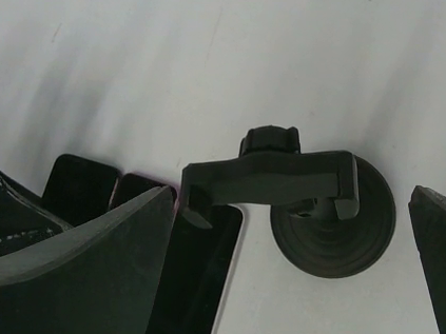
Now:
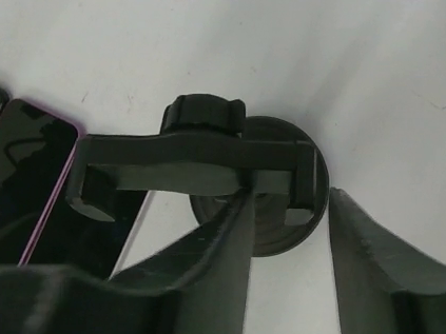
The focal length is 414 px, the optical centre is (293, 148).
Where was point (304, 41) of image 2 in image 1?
[351, 82]
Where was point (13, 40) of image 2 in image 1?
[120, 128]
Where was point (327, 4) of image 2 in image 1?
[365, 47]
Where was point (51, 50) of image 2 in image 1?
[149, 130]
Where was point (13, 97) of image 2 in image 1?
[124, 172]
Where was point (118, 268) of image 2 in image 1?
[221, 306]
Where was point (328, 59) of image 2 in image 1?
[375, 92]
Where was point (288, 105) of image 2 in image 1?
[347, 138]
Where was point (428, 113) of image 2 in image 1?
out of view
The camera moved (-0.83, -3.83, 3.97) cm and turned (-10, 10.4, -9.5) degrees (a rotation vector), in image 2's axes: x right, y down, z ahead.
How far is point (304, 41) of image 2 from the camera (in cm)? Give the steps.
Match in image 1: (351, 82)
Lens distortion: small
Corrected for the turn = (351, 82) rotated by (10, -10.4, 9.5) degrees = (293, 11)
Parallax in y = 11 - 41 = -30 px
Pixels from centre = 11 - 148 = -137 px
Depth = (focal length × move down - pixels from centre × move ahead) / parallax = (414 × (-3.83) - (-137) × 3.97) / (-30) = (-1585.62 - (-543.89)) / (-30) = -1041.73 / (-30) = 34.7 cm
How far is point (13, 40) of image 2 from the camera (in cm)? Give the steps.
Match in image 1: (120, 128)
Lens distortion: too large to triangulate
Depth by eye ≈ 35.4 cm
